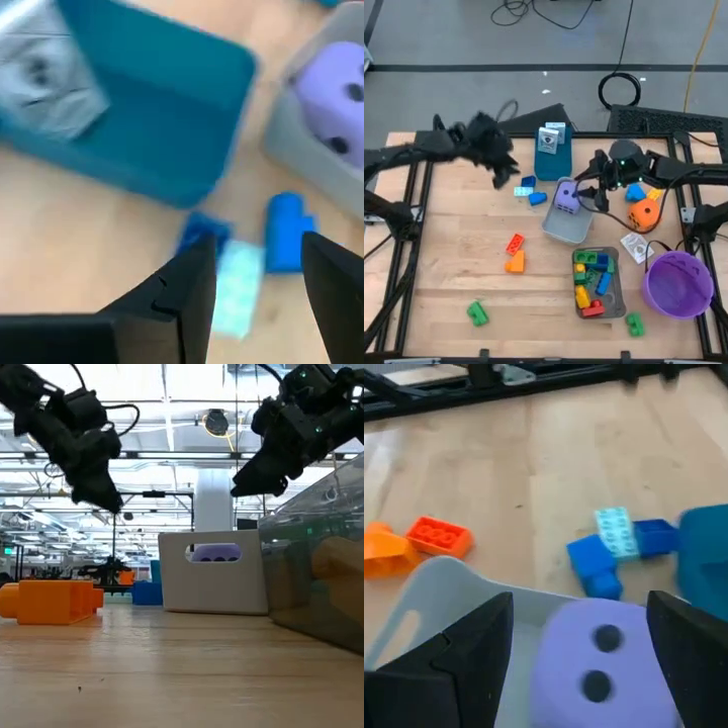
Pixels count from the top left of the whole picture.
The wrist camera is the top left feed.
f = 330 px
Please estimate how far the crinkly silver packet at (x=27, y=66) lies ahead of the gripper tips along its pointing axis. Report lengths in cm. About 12.0 cm
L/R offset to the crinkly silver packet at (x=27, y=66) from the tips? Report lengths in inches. 5.3 in left
